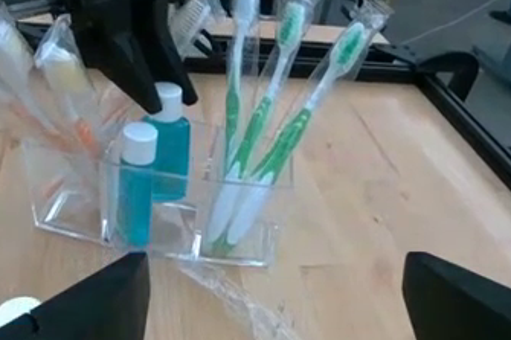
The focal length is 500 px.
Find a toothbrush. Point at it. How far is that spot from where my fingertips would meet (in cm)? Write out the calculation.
Where the fingertips would meet: at (276, 272), depth: about 10.9 cm
Toothbrush: at (353, 40), depth: about 32.4 cm
Forward = object depth - fingertip depth = 32.4 - 10.9 = 21.5 cm
Right of the fingertips: about 7.1 cm
Down from the fingertips: about -11.5 cm
Distance = sqrt(forward^2 + right^2 + down^2) = sqrt(21.5^2 + 7.1^2 + (-11.5)^2) = 25.4 cm
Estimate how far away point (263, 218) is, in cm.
39.3
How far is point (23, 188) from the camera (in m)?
0.396
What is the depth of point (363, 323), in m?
0.339
